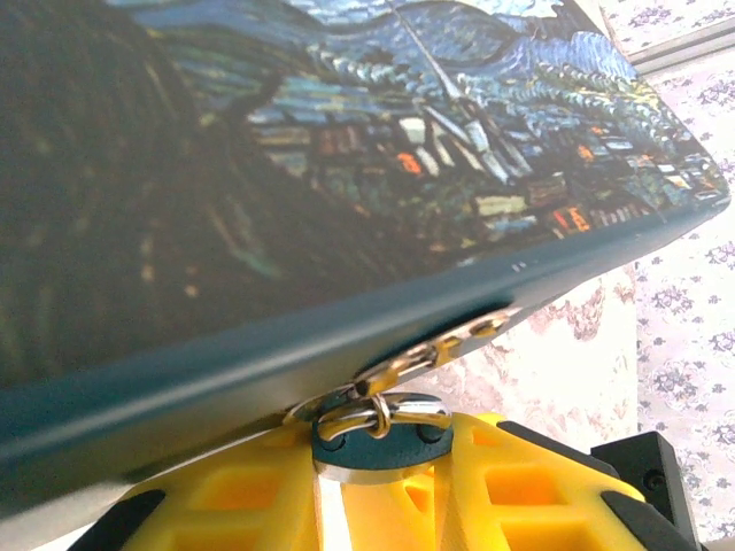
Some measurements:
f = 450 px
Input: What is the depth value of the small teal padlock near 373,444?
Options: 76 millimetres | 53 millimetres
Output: 76 millimetres
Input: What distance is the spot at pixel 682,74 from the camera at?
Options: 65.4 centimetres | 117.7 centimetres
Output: 65.4 centimetres
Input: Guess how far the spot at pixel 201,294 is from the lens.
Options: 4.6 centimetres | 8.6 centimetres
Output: 4.6 centimetres
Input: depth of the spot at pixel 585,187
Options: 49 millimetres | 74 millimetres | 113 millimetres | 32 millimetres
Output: 74 millimetres
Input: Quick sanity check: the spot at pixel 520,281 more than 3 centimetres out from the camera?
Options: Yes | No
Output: Yes
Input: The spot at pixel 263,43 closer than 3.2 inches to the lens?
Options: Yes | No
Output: Yes
